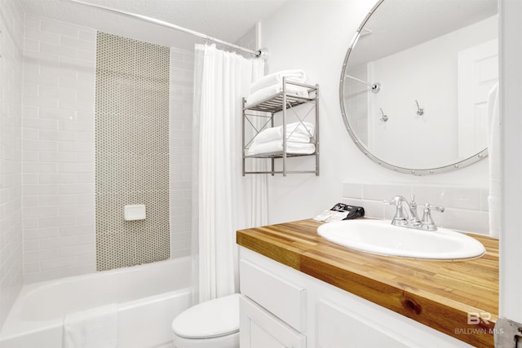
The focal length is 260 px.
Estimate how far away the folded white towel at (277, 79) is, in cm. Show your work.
Edge pixels: (249, 86), (305, 73)
Real size ≈ 32.7 cm
Size in the image = sqrt((305 - 249)^2 + (86 - 73)^2) = 57 px
Distance = focal length * real size / size in the image = 260 * 32.7 / 57 = 149.2 cm
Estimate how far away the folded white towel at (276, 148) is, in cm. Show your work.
Edge pixels: (249, 148), (315, 146)
Real size ≈ 37.0 cm
Size in the image = sqrt((315 - 249)^2 + (148 - 146)^2) = 66 px
Distance = focal length * real size / size in the image = 260 * 37.0 / 66 = 145.8 cm
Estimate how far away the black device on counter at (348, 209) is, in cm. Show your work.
Edge pixels: (330, 209), (364, 215)
Real size ≈ 16.8 cm
Size in the image = sqrt((364 - 330)^2 + (215 - 209)^2) = 35 px
Distance = focal length * real size / size in the image = 260 * 16.8 / 35 = 124.8 cm
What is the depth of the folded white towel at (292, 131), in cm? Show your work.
Edge pixels: (257, 134), (314, 133)
Real size ≈ 32.0 cm
Size in the image = sqrt((314 - 257)^2 + (134 - 133)^2) = 57 px
Distance = focal length * real size / size in the image = 260 * 32.0 / 57 = 146.0 cm
